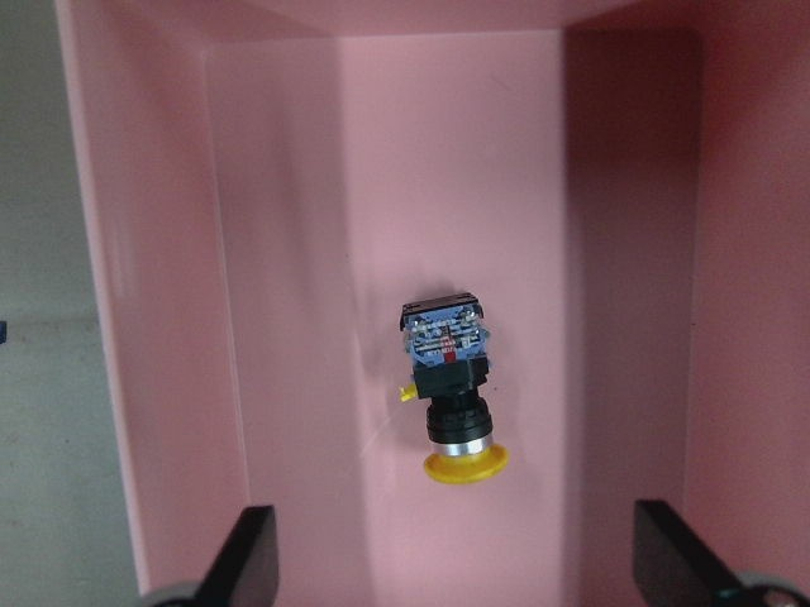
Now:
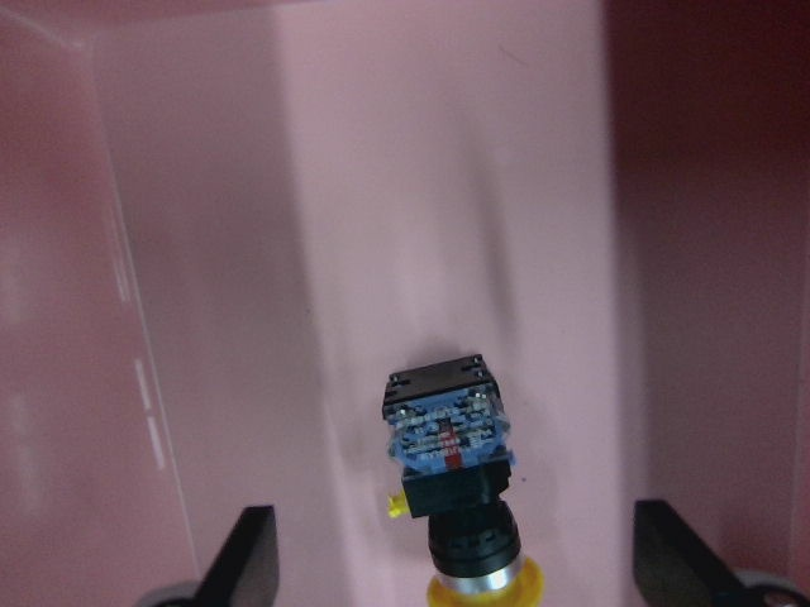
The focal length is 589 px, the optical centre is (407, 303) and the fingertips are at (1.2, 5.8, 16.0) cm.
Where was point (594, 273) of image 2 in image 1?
[550, 239]
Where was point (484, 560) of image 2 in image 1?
[467, 431]
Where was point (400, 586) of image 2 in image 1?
[400, 467]
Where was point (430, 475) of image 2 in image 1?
[432, 367]
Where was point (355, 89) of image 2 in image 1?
[390, 99]
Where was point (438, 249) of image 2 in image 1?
[443, 216]
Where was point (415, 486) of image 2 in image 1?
[422, 375]
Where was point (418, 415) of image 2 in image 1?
[427, 323]
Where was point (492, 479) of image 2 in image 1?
[476, 372]
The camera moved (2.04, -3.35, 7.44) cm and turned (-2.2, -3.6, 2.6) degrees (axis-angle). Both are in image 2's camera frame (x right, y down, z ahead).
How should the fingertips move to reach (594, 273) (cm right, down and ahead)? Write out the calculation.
In image 1: (550, 239)
Lens distortion: small
Without the rotation = (550, 239) rotated by (2.2, 3.6, -2.6) degrees = (587, 207)
Shift in y = 207 - 273 = -66 px
Pixels from centre = 207 - 303 = -96 px
Depth = (focal length * move down - pixels from centre * move ahead) / shift = (589 * (-3.35) - (-96) * 7.44) / (-66) = (-1973.15 - (-714.24)) / (-66) = -1258.91 / (-66) = 19.1 cm
Right of the camera = (x - centre x) * depth / focal length = (594 - 407) * 19.1 / 589 = 6.1 cm
Down from the camera = (y - centre y) * depth / focal length = (273 - 303) * 19.1 / 589 = -1.0 cm
From the fingertips = (right, down, depth) - fingertips = (6.1, -1.0, 19.1) - (1.2, 5.8, 16.0) = (4.9, -6.8, 3.1) cm
Between the fingers? no
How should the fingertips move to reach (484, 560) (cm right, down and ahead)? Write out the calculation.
In image 1: (467, 431)
Lens distortion: small
Without the rotation = (467, 431) rotated by (2.2, 3.6, -2.6) degrees = (509, 405)
Shift in y = 405 - 560 = -155 px
Pixels from centre = 405 - 303 = 102 px
Depth = (focal length * move down - pixels from centre * move ahead) / shift = (589 * (-3.35) - 102 * 7.44) / (-155) = (-1973.15 - 758.88) / (-155) = -2732.03 / (-155) = 17.6 cm
Right of the camera = (x - centre x) * depth / focal length = (484 - 407) * 17.6 / 589 = 2.3 cm
Down from the camera = (y - centre y) * depth / focal length = (560 - 303) * 17.6 / 589 = 7.7 cm
From the fingertips = (right, down, depth) - fingertips = (2.3, 7.7, 17.6) - (1.2, 5.8, 16.0) = (1.1, 1.9, 1.6) cm
Between the fingers? no
